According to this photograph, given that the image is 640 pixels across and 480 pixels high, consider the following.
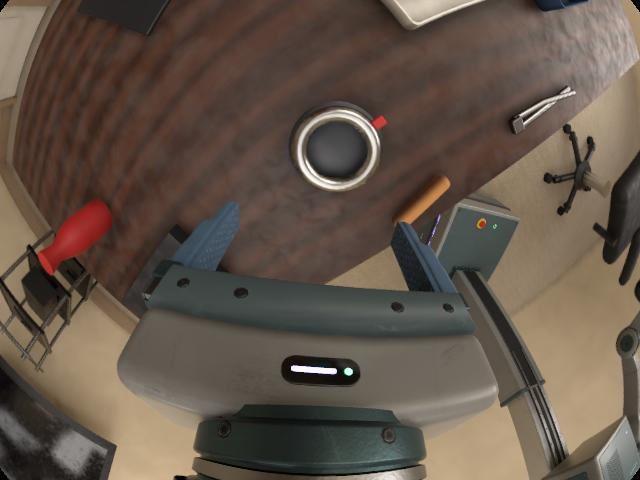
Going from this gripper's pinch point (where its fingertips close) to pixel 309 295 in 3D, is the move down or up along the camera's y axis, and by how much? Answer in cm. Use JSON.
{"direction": "down", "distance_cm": 2.9}

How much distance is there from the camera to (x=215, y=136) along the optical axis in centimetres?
26.4

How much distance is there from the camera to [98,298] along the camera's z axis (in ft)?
4.88

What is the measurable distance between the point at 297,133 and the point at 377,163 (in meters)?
0.09

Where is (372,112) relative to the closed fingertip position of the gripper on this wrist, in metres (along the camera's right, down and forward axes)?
(0.064, -0.141, 0.087)

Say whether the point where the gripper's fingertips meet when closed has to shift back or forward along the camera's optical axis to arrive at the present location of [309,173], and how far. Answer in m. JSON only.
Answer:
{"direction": "forward", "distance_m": 0.091}

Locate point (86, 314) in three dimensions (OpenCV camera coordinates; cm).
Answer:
(-215.1, 68.6, 134.0)

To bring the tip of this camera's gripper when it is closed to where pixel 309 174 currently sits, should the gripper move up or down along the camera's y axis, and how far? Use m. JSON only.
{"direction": "up", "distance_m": 0.061}

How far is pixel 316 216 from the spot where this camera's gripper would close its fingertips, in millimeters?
164

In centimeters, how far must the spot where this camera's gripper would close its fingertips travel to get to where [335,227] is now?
17.4

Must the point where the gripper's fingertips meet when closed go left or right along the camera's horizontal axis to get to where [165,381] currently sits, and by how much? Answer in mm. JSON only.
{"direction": "left", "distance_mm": 34}

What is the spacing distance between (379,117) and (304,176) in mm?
104

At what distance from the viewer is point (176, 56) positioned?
0.20 metres

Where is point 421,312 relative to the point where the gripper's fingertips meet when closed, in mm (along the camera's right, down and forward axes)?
(35, 36, -92)

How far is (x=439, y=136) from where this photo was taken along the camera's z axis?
26.1cm

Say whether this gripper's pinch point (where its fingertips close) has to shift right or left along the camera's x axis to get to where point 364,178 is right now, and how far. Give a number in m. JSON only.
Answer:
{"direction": "right", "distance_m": 0.052}

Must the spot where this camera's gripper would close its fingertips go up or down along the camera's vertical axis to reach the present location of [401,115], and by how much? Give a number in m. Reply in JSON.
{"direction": "up", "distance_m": 0.141}

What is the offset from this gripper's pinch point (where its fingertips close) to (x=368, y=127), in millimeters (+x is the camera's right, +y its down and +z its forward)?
(53, -107, 63)

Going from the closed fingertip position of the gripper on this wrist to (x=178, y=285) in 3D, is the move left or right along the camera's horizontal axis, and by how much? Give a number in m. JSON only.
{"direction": "left", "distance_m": 0.045}

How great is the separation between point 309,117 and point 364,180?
9.3cm
